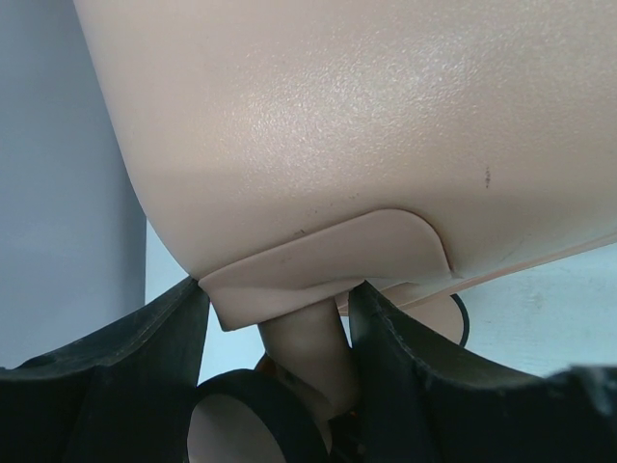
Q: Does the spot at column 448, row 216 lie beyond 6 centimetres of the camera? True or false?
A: True.
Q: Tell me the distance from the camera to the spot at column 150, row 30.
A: 11.6 centimetres.
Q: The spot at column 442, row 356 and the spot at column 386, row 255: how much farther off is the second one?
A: 4.7 centimetres.
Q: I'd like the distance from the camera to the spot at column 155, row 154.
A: 12.4 centimetres.
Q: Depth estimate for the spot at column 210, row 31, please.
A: 11.5 centimetres.
